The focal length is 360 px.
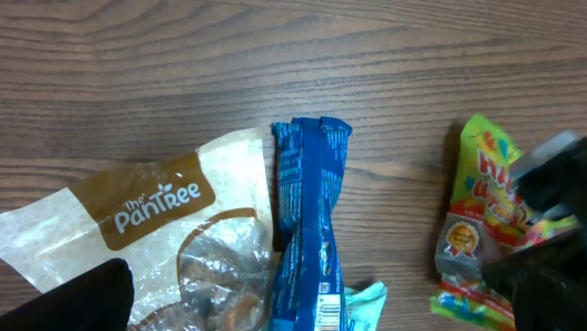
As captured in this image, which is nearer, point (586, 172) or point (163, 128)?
point (586, 172)

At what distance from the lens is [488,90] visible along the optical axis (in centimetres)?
31.9

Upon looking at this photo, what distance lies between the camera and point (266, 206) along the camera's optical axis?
255 millimetres

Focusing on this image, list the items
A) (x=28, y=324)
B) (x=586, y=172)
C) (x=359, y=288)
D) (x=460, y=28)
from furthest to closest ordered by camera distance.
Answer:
(x=460, y=28)
(x=359, y=288)
(x=586, y=172)
(x=28, y=324)

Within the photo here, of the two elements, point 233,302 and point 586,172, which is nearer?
point 586,172

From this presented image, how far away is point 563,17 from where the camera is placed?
33.7 cm

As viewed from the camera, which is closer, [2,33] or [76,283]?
[76,283]

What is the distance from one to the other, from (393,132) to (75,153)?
241 millimetres

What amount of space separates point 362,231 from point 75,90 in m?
0.237

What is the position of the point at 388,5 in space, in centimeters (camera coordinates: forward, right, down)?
(30.4, 8.2, -13.9)

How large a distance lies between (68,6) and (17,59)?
50 mm

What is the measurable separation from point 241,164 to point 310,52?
110mm

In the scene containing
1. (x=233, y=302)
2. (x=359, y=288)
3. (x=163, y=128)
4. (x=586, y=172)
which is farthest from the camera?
(x=359, y=288)

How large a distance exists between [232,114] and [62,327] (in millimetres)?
216

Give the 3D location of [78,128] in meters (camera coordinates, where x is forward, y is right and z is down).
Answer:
(0.260, -0.149, -0.026)

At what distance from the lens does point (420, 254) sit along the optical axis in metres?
0.304

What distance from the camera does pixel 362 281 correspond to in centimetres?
29.4

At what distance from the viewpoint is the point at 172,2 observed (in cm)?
27.3

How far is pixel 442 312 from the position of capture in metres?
0.292

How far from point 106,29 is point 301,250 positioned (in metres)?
0.208

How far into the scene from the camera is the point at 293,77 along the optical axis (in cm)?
28.8

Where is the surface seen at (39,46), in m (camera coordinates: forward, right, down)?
(0.257, -0.175, -0.083)

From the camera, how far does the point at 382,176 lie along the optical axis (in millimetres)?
299
